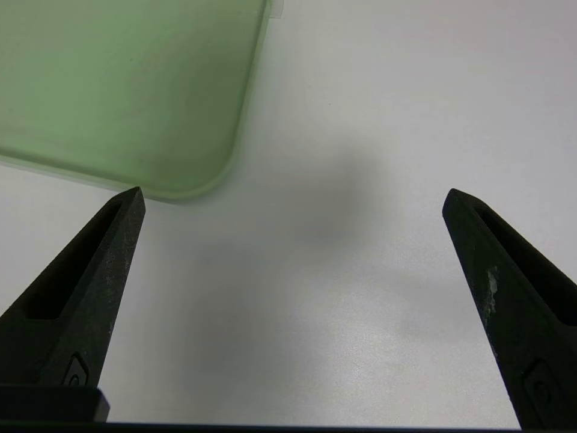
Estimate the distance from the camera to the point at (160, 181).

215mm

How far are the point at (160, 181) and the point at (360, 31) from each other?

138mm

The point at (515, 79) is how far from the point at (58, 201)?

261mm

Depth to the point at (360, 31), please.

216mm

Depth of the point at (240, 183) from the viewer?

215mm

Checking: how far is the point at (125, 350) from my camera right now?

214mm

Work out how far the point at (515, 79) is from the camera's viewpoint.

214mm

